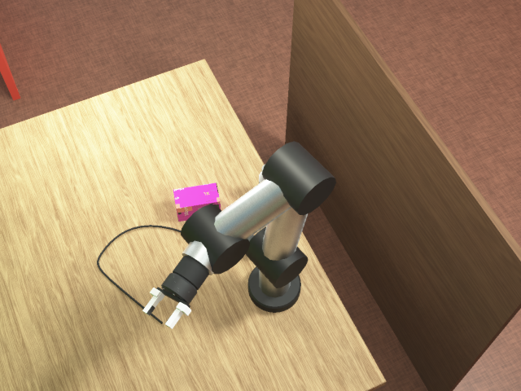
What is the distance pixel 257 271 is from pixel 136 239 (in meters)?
0.355

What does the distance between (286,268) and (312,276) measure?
27.2cm

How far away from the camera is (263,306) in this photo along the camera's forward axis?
1859 millimetres

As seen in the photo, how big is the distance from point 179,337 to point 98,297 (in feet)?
0.802

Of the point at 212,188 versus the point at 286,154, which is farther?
the point at 212,188

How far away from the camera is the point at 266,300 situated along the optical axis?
6.106 feet

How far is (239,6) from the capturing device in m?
3.433

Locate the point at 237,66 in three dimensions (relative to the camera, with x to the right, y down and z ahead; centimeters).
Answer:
(-10.4, -58.1, 324.0)

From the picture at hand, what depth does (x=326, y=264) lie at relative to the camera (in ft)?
8.968

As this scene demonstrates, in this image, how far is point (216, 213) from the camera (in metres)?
1.580

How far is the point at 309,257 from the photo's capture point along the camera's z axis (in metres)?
1.965

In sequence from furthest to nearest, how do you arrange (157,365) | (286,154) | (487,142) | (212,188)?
(487,142) → (212,188) → (157,365) → (286,154)

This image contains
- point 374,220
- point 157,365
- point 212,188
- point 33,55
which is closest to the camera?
point 157,365

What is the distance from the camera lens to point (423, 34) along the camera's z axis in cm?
334.9

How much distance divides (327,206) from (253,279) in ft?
3.084

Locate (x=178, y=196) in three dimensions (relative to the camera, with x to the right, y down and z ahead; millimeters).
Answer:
(-224, 3, 1975)

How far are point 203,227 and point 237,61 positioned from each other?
182.8cm

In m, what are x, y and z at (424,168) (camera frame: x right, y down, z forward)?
(0.431, -0.072, 1.894)

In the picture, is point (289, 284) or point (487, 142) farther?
point (487, 142)

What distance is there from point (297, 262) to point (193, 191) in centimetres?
42.7

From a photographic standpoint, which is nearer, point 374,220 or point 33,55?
point 374,220

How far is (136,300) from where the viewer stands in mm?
1896

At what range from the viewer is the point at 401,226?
217.4 cm
